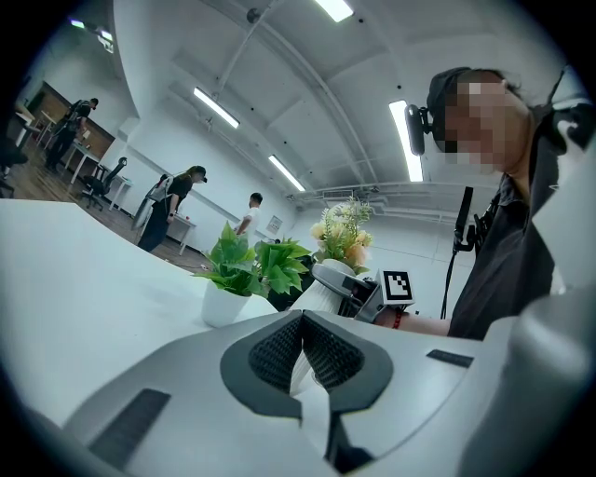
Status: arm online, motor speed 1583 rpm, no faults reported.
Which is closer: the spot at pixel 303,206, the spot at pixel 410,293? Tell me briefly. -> The spot at pixel 410,293 is nearer the lens.
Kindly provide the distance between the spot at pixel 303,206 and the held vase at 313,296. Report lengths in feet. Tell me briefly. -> It comes to 16.7 feet.
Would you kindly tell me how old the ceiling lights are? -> I'm sorry, but I can't tell the age of the ceiling lights from a photo.
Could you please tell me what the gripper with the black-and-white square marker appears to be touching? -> A white vase of flowers
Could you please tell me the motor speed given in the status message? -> The motor speed is 1583 rpm.
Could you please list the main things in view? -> In view are gripper jaws, a leafy plant in a white pot, flowers in a white vase, a black-and-white marker, a white table, several people, desks, chairs and ceiling lights.
